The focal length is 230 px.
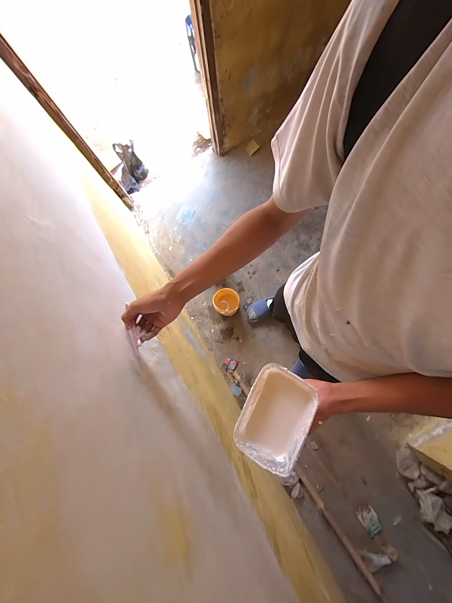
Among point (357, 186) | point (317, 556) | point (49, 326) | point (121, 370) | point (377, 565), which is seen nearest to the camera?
point (357, 186)

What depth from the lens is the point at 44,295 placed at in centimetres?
33.6

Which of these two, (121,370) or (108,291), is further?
(108,291)

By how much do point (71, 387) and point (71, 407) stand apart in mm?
28

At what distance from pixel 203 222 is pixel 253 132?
77.7 centimetres

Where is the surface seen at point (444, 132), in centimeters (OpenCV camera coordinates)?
(14.4, -11.1, 14.8)

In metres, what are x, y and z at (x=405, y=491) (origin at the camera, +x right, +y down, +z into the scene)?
(0.953, 1.006, 1.194)

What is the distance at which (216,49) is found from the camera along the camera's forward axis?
116.0 cm

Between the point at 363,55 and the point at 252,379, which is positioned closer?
the point at 363,55

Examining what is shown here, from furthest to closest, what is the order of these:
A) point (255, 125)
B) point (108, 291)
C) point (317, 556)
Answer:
point (255, 125) > point (317, 556) > point (108, 291)

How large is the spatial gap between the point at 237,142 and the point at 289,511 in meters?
2.270

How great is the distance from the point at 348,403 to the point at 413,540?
1570 mm

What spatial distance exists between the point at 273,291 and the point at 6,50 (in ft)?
4.932

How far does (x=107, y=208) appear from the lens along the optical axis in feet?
4.584

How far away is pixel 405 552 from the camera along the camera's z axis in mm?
1193

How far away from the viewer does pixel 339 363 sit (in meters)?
0.449

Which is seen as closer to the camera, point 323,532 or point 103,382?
point 103,382

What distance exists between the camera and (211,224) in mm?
1638

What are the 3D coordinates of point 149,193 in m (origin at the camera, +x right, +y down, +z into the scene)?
(-0.573, -0.803, 1.677)

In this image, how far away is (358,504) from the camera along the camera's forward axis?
1.227 metres

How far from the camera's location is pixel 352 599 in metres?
1.053

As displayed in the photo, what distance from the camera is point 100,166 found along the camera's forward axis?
1.298 m

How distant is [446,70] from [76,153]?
1444 millimetres
